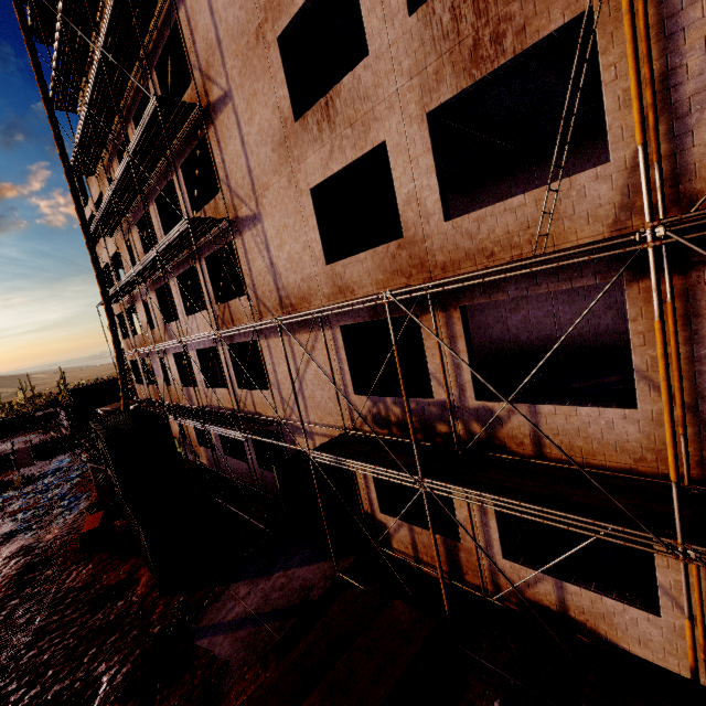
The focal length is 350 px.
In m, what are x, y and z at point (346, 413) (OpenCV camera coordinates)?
(-0.20, 1.94, 11.41)

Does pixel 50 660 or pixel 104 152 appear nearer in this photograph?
pixel 50 660

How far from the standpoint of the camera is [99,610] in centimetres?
1207

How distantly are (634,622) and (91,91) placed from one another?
85.3ft

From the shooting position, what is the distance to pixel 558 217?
606cm

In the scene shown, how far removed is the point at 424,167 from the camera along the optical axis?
7551 millimetres

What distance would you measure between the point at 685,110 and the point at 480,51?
3419 millimetres

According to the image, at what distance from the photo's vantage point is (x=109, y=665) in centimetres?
964

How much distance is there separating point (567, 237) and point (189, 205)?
603 inches

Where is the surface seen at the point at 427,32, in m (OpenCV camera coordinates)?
(1.44, -6.21, 6.84)

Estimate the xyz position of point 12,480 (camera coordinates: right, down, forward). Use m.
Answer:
(-28.20, 10.56, 29.25)

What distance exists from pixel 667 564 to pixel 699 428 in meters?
2.63

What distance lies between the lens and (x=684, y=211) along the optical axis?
4988 millimetres

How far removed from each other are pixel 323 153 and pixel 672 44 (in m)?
7.03

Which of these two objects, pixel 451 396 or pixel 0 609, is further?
pixel 0 609

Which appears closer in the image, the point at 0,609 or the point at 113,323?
the point at 0,609

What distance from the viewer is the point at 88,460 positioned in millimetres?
27047

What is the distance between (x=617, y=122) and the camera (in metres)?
5.26

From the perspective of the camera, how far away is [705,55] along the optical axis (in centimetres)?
452

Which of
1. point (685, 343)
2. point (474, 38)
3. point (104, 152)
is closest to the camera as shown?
point (685, 343)

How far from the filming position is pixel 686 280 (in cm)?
514

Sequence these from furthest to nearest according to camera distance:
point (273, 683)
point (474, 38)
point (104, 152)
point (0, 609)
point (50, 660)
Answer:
point (104, 152) > point (0, 609) > point (50, 660) > point (273, 683) > point (474, 38)

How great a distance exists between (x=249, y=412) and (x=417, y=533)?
9.37m
